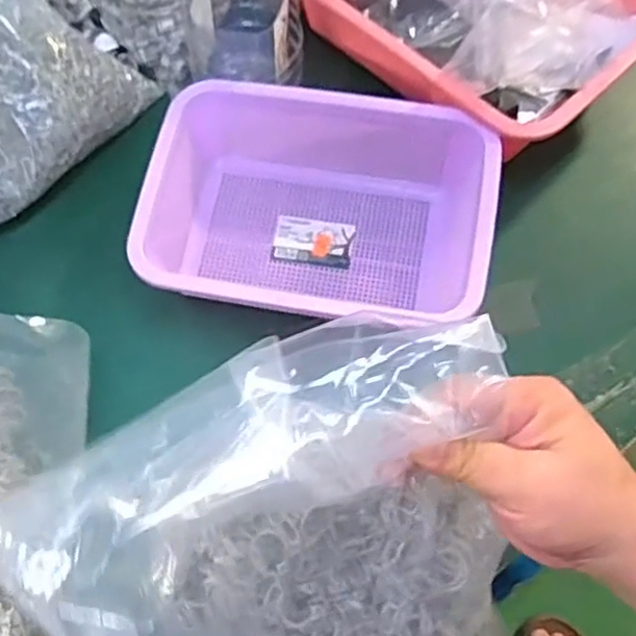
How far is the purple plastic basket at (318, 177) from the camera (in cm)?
56.6
